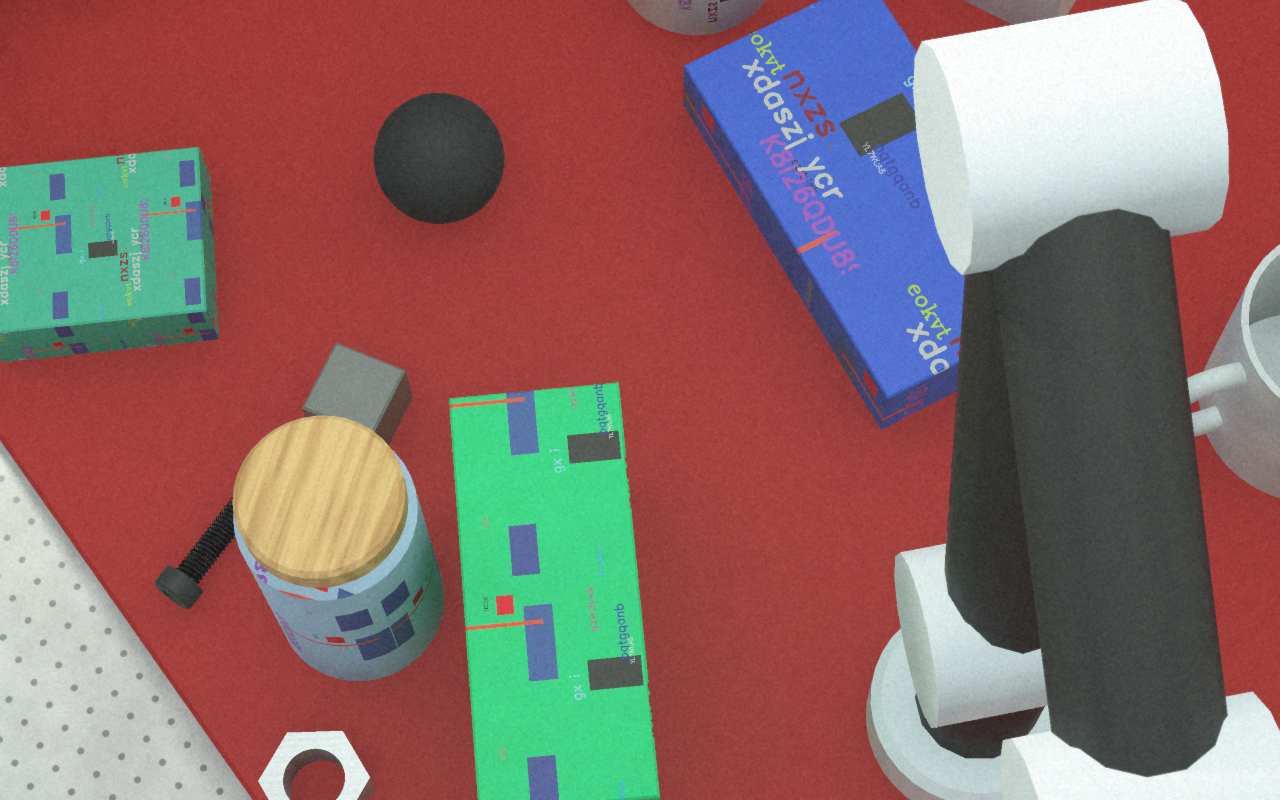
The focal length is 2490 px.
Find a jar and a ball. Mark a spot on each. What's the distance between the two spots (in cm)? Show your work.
Jar: pixel (339, 547), depth ≈ 89.9 cm
Ball: pixel (439, 158), depth ≈ 105.2 cm
Offset in the image plane ≈ 15.7 cm
Depth offset = 105.2 - 89.9 = 15.3 cm
Distance = √(offset in the image plane² + depth offset²) = √(15.7² + 15.3²) = 21.9 cm
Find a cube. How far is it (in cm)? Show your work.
Position in the image: (360, 391)
Opposite edges: (317, 378), (404, 413)
Span in pixels = √((404 - 317)² + (413 - 378)²) = 94 px
Actual span ≈ 4.0 cm
Distance from the camera = focal length · actual span / span in pixels = 2490 · 4.0 / 94 = 106.0 cm
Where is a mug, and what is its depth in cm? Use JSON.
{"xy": [1245, 384], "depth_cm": 99.1}
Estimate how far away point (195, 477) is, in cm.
105.8
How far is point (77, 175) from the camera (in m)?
1.07
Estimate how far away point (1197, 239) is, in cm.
109.1
